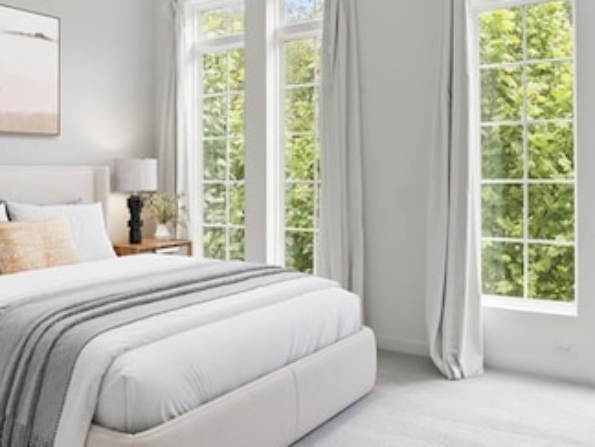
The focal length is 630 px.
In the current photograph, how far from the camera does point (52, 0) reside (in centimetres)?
473

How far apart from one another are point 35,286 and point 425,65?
270 centimetres

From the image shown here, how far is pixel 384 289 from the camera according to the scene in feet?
14.4

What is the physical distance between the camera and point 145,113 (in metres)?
5.55

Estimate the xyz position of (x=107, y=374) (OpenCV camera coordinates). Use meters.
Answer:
(-0.64, 0.51, 2.20)

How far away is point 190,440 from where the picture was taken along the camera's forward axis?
225cm

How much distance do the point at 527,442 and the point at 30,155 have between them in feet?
12.5

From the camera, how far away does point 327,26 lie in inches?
173

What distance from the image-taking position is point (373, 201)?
4.38 m

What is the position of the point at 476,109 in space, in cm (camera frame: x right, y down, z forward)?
(115, -74, 399)

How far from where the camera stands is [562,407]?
3299mm

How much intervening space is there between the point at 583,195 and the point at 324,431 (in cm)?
199

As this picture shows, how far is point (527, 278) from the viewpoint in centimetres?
394

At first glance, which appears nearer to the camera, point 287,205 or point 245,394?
point 245,394

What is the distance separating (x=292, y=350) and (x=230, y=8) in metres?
3.38

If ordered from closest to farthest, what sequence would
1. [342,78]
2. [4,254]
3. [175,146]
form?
[4,254] → [342,78] → [175,146]

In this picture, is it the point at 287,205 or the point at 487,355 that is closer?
the point at 487,355

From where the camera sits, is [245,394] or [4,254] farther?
[4,254]

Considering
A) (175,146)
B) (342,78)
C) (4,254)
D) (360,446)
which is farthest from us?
(175,146)

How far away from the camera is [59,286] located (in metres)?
3.09

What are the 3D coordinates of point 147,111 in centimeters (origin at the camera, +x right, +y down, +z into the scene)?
(-132, -100, 557)

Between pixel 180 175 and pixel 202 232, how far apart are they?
20.7 inches

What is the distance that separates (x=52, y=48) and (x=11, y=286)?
2.37 metres
